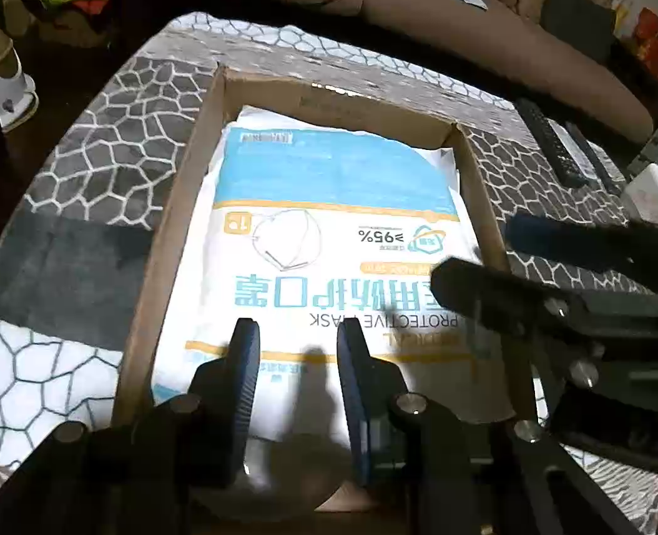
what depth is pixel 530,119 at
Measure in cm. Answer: Pixel 530,119 lies at roughly 51.1 cm from the camera.
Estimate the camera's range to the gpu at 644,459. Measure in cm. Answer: No gpu in view, so I can't say.
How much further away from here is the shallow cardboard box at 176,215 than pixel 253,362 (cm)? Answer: The difference in camera distance, the shallow cardboard box at 176,215 minus pixel 253,362, is 3.3 cm.
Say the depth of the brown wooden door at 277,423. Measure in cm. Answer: I can't find the brown wooden door in this picture.
